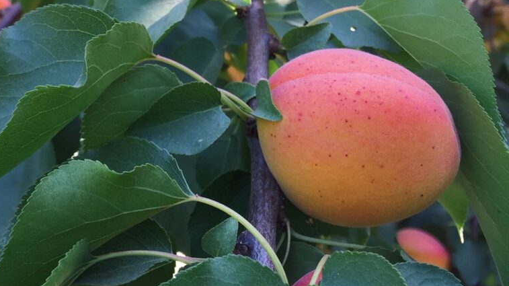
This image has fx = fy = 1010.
Prompt: Is the apricot seen at column 358, row 138 small enough across to fit a 2 cm opening? Yes or no?
Response: No.

Prompt: Give me the depth of the apricot seen at column 358, row 138. A rough figure will do.
Response: Approx. 27 cm.

Prompt: Give me the depth of the branch seen at column 259, row 170. A rough figure will do.
Response: Approx. 30 cm.

